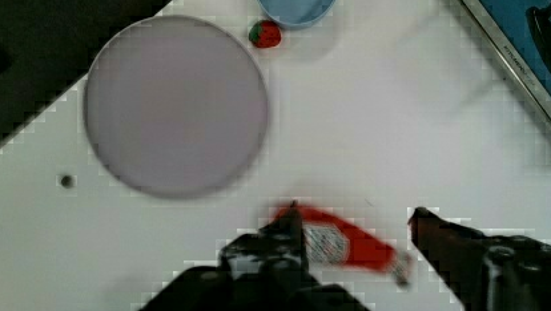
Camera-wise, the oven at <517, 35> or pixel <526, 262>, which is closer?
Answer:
pixel <526, 262>
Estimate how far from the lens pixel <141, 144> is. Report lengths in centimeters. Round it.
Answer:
roughly 55 cm
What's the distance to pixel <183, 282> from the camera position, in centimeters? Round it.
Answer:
roughly 10 cm
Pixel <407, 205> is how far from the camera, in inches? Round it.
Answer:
roughly 24 in
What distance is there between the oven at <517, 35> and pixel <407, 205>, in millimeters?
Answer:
roughly 277 mm
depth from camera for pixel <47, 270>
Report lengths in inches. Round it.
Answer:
roughly 24 in
